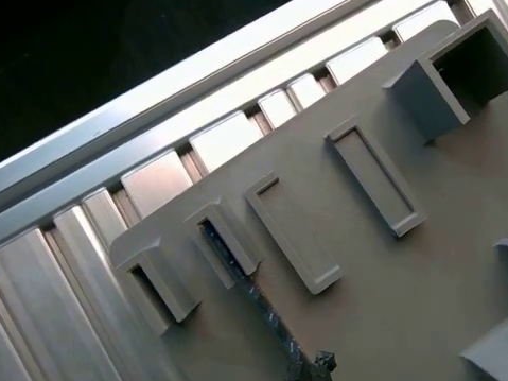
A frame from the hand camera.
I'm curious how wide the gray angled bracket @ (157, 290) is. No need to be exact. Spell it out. twenty-five millimetres
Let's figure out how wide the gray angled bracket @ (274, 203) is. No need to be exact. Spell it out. eighteen millimetres
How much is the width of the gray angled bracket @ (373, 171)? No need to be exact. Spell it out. eighteen millimetres
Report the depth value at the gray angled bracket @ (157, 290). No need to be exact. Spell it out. one hundred eighty-one millimetres
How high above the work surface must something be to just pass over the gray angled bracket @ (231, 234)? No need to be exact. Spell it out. twenty-nine millimetres
